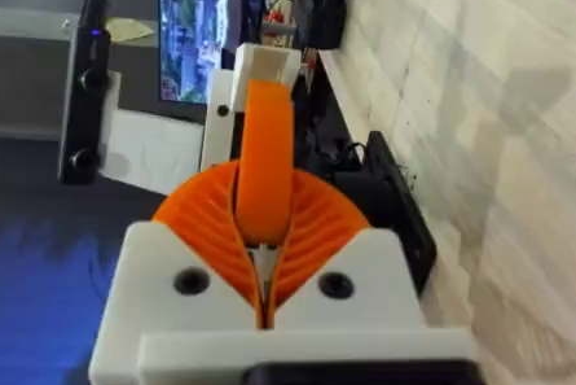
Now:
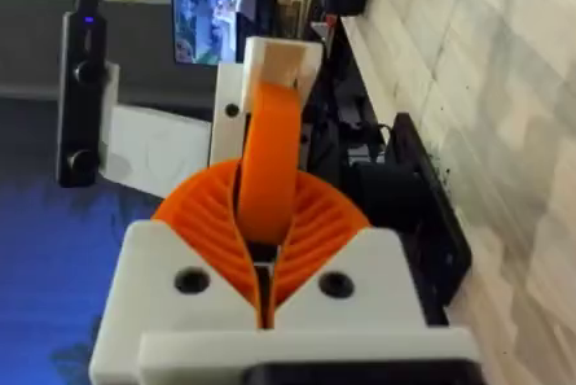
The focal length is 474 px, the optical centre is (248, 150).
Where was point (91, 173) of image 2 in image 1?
[91, 171]
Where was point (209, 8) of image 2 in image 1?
[194, 48]
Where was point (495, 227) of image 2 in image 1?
[455, 221]
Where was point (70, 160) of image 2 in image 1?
[73, 158]
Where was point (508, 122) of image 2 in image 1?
[462, 127]
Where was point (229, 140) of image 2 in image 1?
[218, 139]
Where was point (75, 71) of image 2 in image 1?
[81, 79]
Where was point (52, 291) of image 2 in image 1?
[28, 332]
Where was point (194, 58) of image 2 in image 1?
[179, 96]
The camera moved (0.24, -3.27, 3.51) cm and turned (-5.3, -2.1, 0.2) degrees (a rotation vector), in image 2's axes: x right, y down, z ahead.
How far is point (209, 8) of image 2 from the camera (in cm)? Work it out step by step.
Match in image 1: (194, 48)
Lens distortion: small
Corrected for the turn = (194, 48) rotated by (5.3, 2.1, -0.2) degrees = (210, 2)
Shift in y = 2 - 8 = -6 px, too small to triangulate
Depth by eye ≈ 159.7 cm
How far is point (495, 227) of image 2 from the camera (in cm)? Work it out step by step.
Match in image 1: (455, 221)
Lens distortion: small
Corrected for the turn = (455, 221) rotated by (5.3, 2.1, -0.2) degrees = (474, 177)
Shift in y = 177 - 227 = -50 px
Pixels from centre = 177 - 150 = 27 px
Depth = (focal length · move down - pixels from centre · move ahead) / shift = (474 · (-3.27) - 27 · 3.51) / (-50) = (-1549.98 - 94.77) / (-50) = -1644.75 / (-50) = 32.9 cm
